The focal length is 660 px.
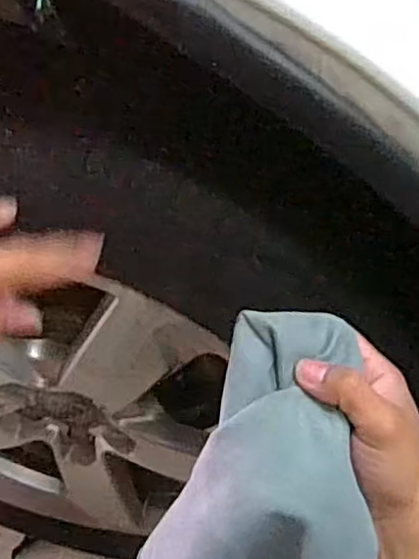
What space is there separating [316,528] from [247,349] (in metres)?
0.098

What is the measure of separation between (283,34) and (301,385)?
0.548 feet

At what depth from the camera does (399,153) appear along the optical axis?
0.337 meters

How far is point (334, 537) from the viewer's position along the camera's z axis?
0.321 meters

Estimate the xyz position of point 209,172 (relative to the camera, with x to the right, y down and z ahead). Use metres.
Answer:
(0.000, -0.071, 0.466)

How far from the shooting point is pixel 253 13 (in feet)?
1.009

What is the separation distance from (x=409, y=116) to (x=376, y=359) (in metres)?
0.130

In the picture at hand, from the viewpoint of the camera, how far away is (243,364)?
1.118 feet

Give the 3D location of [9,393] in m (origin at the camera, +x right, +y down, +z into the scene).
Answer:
(-0.207, 0.119, 0.687)

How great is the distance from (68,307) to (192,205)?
0.207 m

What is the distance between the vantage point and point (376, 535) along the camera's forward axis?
340 mm

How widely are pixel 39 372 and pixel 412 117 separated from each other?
1.459 feet

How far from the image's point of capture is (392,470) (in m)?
0.329

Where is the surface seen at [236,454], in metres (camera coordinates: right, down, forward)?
(0.014, 0.091, 0.333)

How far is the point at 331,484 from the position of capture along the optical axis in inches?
12.70

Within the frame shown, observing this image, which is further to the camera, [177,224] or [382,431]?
[177,224]

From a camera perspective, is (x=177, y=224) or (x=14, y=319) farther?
(x=177, y=224)

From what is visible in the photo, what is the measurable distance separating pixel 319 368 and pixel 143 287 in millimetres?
191

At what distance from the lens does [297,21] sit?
308 mm

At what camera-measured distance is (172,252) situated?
0.485m
